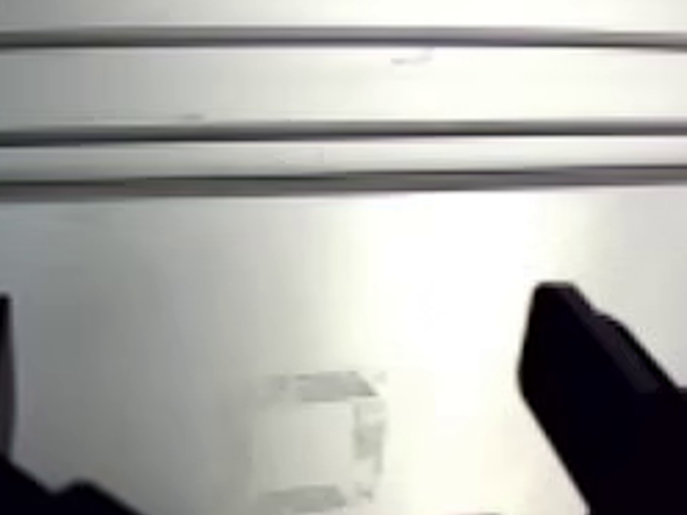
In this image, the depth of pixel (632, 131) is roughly 60.0 centimeters.
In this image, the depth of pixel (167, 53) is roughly 50.8 centimeters.
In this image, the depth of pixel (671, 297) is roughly 64.3 centimeters.
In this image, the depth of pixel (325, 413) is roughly 61.2 centimeters.
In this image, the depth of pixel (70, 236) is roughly 52.1 centimeters.
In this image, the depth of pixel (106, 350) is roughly 55.4 centimeters.
